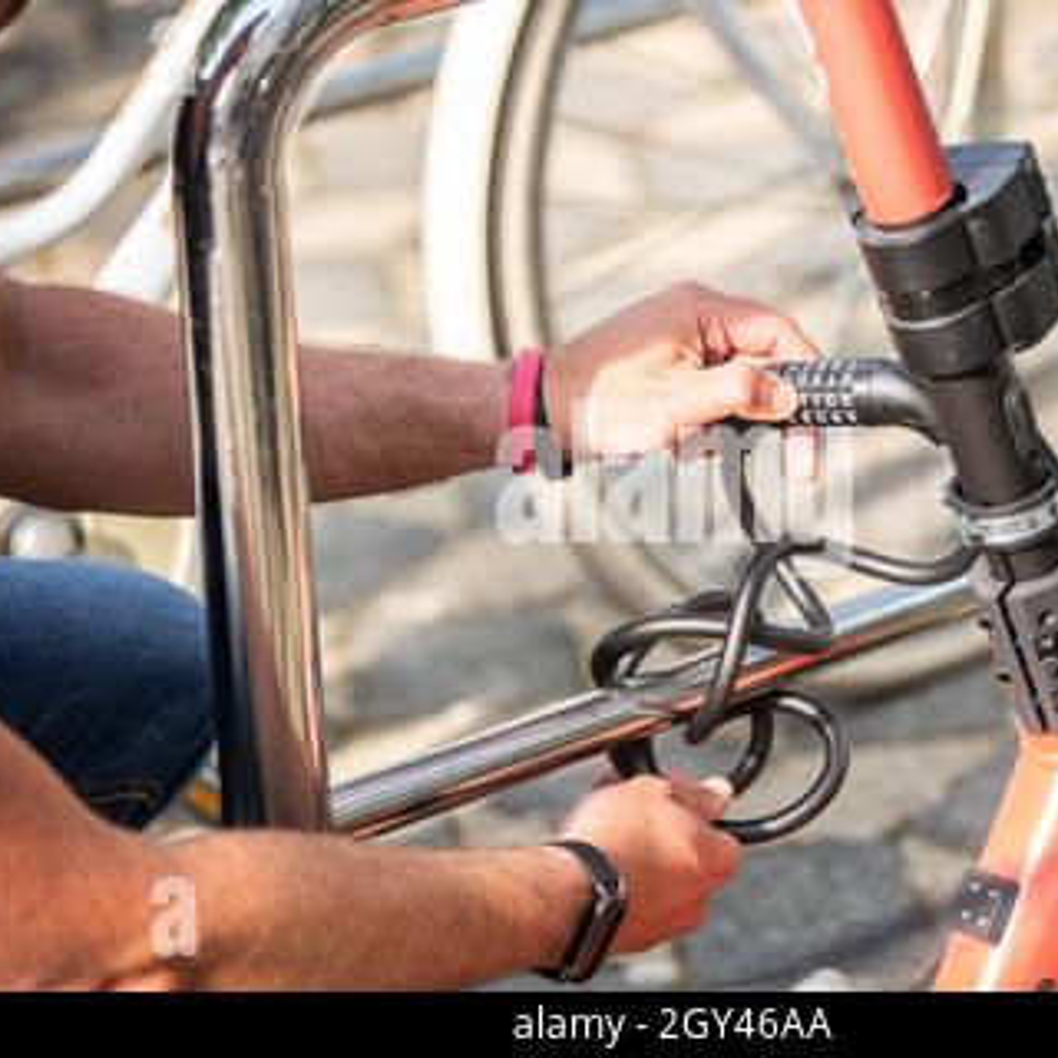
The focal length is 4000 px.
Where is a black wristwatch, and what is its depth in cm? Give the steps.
Location: (593, 917)
Endpoints: (580, 983), (600, 851)
Size in pixels = √((600 − 580)² + (983 − 851)²) = 134 px
Real size ≈ 5.9 cm
Depth = focal length × real size / size in pixels = 4000 × 5.9 / 134 = 176.1 cm
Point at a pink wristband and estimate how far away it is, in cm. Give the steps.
Location: (524, 408)
Endpoints: (520, 471), (527, 348)
Size in pixels = √((527 − 520)² + (471 − 348)²) = 123 px
Real size ≈ 6.1 cm
Depth = focal length × real size / size in pixels = 4000 × 6.1 / 123 = 198.4 cm
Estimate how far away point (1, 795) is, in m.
1.570
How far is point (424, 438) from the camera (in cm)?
202.2
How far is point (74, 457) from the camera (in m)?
2.009
